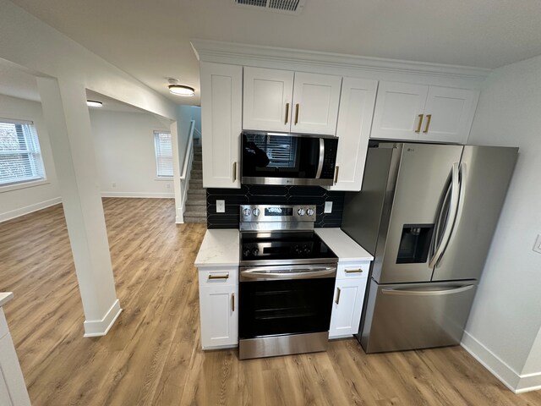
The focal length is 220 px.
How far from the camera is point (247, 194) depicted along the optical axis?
84.7 inches

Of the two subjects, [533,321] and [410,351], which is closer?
[533,321]

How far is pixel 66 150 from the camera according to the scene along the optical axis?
1.60m

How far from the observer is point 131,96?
2602 millimetres

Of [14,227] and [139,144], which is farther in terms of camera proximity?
[139,144]

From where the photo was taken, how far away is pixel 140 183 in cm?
660

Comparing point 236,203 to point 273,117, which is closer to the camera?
point 273,117

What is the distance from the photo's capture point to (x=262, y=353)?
1.81 m

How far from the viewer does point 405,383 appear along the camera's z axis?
5.56 ft

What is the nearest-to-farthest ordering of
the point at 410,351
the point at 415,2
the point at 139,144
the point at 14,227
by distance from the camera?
the point at 415,2 < the point at 410,351 < the point at 14,227 < the point at 139,144

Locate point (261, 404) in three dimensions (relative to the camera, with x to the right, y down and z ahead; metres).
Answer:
(-0.06, 1.40, 1.50)

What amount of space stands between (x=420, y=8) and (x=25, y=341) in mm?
3730

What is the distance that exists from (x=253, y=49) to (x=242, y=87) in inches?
10.7

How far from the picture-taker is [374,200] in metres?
1.81

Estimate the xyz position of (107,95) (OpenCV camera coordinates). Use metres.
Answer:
(-1.59, -1.05, 2.11)

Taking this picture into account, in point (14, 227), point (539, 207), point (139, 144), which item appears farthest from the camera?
point (139, 144)

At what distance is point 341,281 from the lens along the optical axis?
5.98 ft

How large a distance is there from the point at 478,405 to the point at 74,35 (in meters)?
3.96

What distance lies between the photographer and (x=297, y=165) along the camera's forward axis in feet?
5.76

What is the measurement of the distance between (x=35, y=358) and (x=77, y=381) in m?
0.50

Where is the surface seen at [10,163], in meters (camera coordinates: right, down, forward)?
(-5.46, -0.83, 4.54)

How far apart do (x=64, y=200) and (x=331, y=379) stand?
8.31 ft

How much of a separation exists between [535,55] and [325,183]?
170 centimetres
